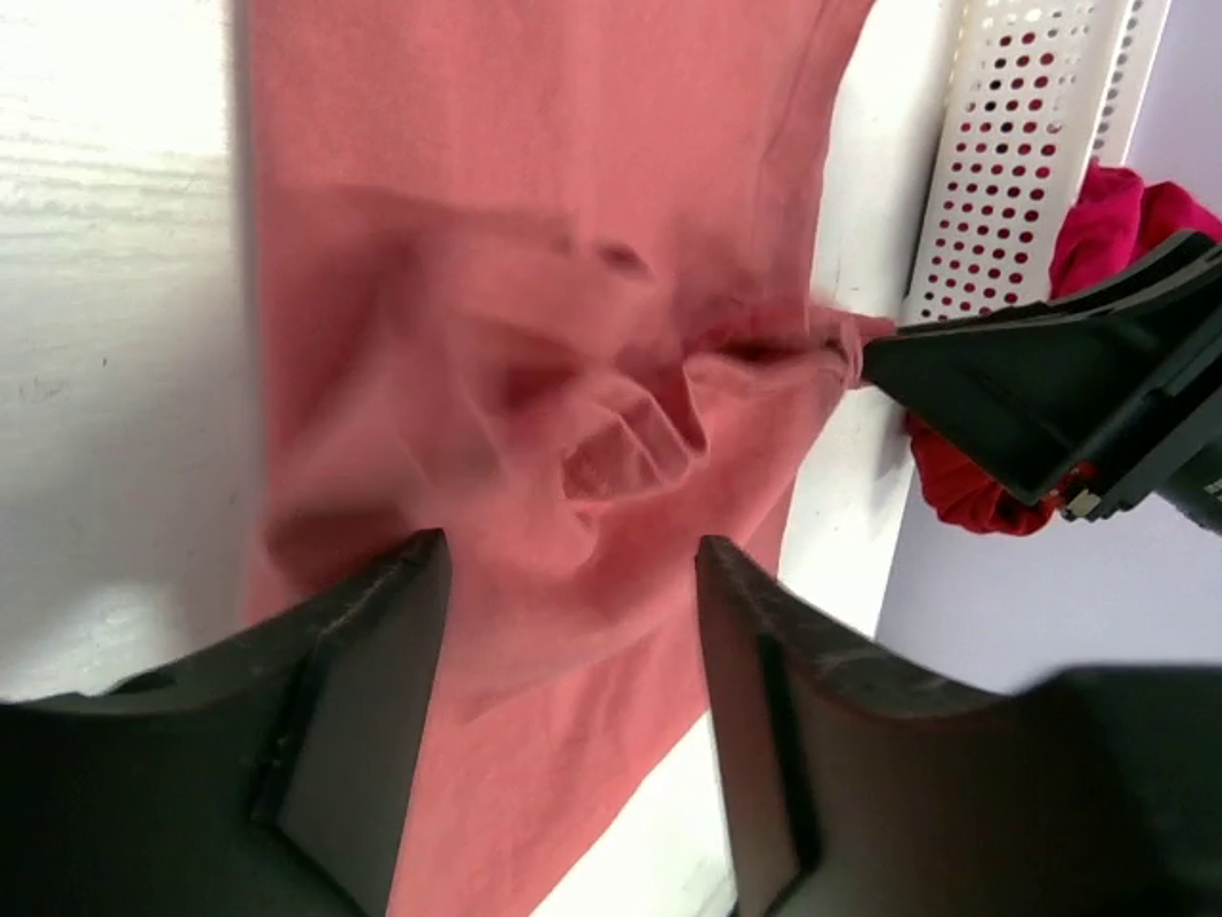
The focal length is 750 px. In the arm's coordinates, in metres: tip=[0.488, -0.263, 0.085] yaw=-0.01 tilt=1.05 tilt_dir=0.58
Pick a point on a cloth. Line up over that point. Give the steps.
Cloth: at (548, 348)
Spot straight below the gripper: (428, 501)
Gap right in the image ≈ 0.040 m
Gap up in the image ≈ 0.028 m
Image right, in the arm's axes = (cos(yaw), sin(yaw)) = (cos(-0.01), sin(-0.01)) = (1.000, -0.010)
Image up, in the arm's axes = (-sin(yaw), cos(yaw)) = (0.010, 1.000)
Move = gap right * image right + gap up * image up = 0.040 * (1.000, -0.010) + 0.028 * (0.010, 1.000) = (0.040, 0.028) m
New position = tip + move = (0.488, -0.263) + (0.040, 0.028) = (0.528, -0.235) m
Length of the move = sqrt(0.040^2 + 0.028^2) = 0.049 m
Lined up already (within 0.02 m)? 0.049 >= 0.02, so no
